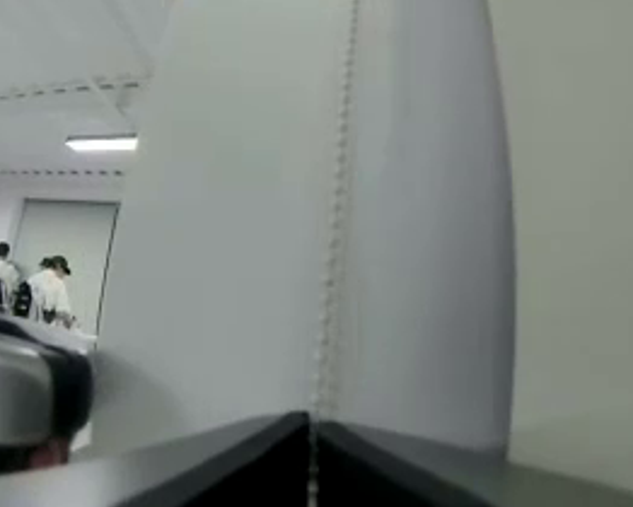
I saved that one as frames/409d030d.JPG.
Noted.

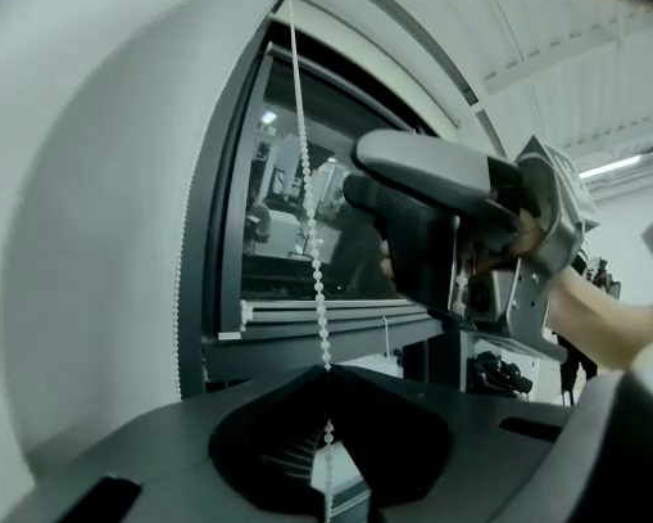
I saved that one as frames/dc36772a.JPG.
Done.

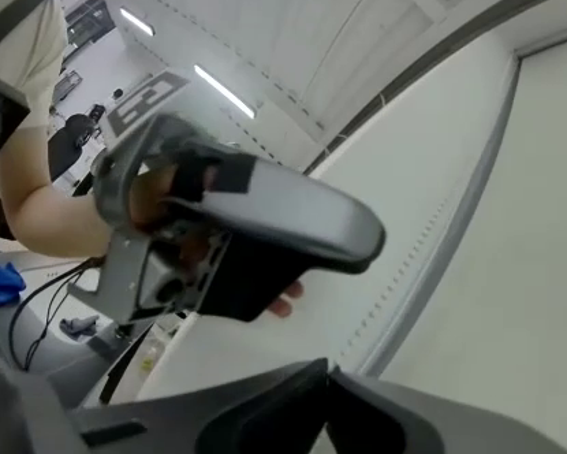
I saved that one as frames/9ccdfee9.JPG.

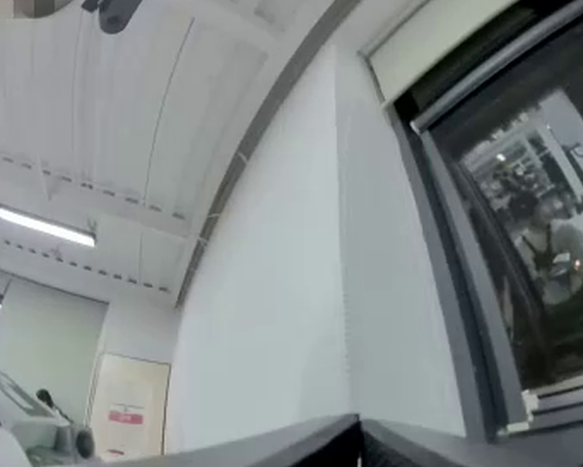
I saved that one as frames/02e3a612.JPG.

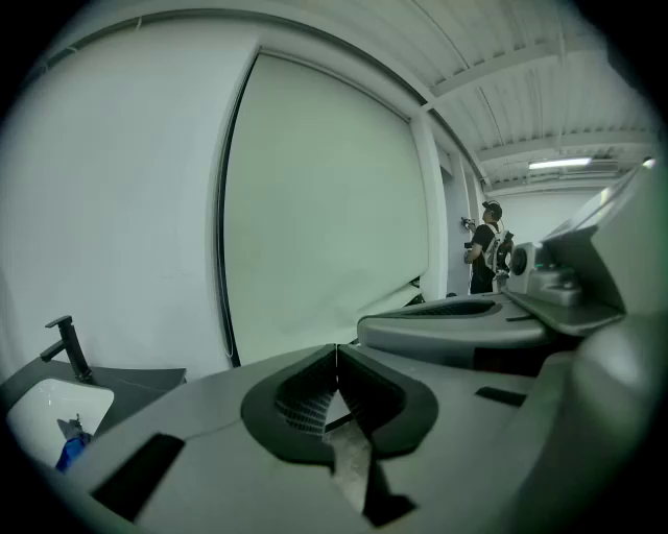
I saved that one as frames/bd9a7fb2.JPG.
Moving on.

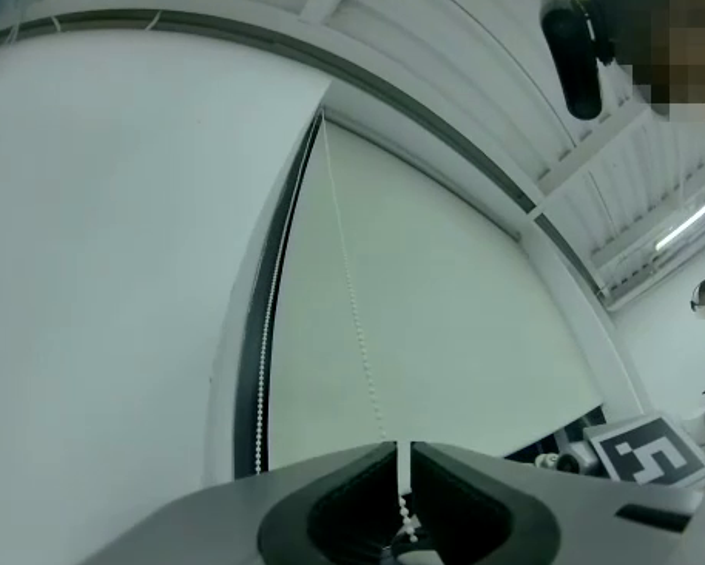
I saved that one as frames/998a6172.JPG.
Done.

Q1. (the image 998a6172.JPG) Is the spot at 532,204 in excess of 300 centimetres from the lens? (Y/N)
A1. N

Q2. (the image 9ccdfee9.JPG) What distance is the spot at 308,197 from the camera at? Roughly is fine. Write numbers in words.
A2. nine centimetres

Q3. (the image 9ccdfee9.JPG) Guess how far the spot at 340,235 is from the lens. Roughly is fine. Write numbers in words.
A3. nine centimetres

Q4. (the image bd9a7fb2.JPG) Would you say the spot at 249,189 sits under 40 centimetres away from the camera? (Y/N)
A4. N

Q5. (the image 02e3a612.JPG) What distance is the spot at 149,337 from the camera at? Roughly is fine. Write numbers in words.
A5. three hundred thirty-four centimetres

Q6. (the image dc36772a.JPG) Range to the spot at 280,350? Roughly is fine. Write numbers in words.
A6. twenty-nine centimetres

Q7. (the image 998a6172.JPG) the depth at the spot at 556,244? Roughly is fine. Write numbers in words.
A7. one hundred sixty centimetres

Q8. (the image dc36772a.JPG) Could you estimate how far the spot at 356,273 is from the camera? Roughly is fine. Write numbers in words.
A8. forty-three centimetres

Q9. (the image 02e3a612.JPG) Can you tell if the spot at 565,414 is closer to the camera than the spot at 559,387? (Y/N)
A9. Y

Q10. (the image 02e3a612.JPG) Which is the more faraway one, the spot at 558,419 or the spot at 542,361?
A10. the spot at 542,361

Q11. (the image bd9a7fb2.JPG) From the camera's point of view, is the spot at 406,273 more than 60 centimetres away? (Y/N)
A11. Y

